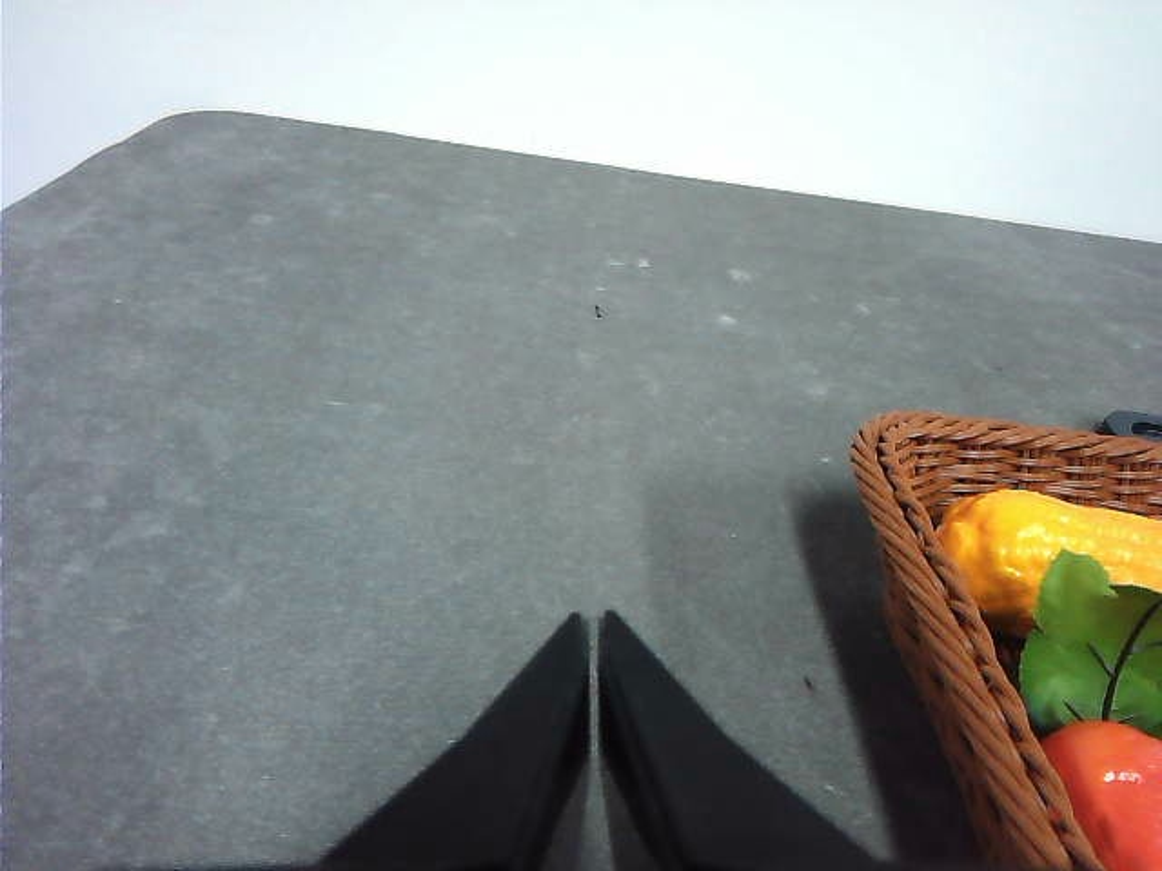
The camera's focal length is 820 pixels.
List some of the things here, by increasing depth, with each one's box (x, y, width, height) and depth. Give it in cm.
1. red tomato: [1042, 720, 120, 151], 19.7 cm
2. green leaf: [1020, 552, 142, 185], 21.8 cm
3. yellow corn: [937, 490, 225, 143], 26.1 cm
4. brown wicker basket: [852, 412, 310, 459], 29.7 cm

